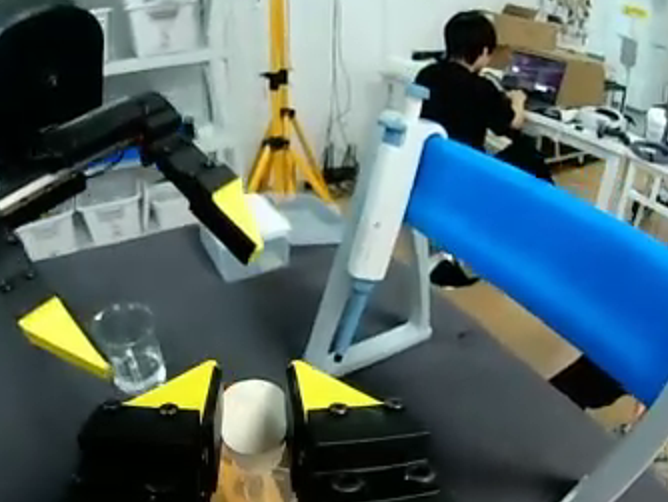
| far object the spot at pixel (357, 83) vs the spot at pixel (453, 113) | spot at pixel (357, 83) |
| farthest of the spot at pixel (491, 303) and the spot at pixel (467, 461) | spot at pixel (491, 303) |
| shallower of the spot at pixel (319, 143) and the spot at pixel (231, 197) | spot at pixel (231, 197) |
| the spot at pixel (445, 101) z-depth (m) | 1.5 |
| line length the spot at pixel (231, 197) to the spot at pixel (319, 143) (m) | 2.6 |
